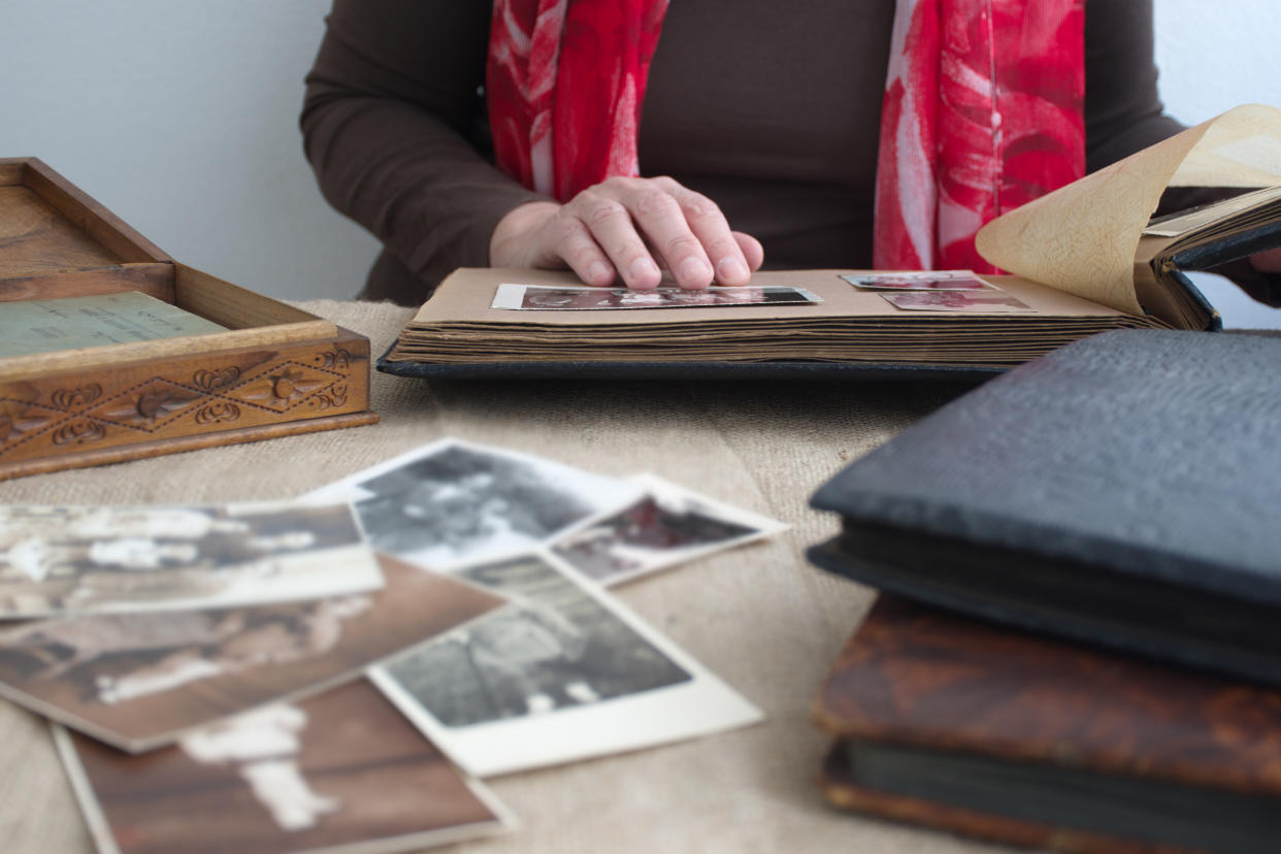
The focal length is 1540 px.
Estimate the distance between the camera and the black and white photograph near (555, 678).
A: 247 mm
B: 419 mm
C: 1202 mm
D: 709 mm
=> B
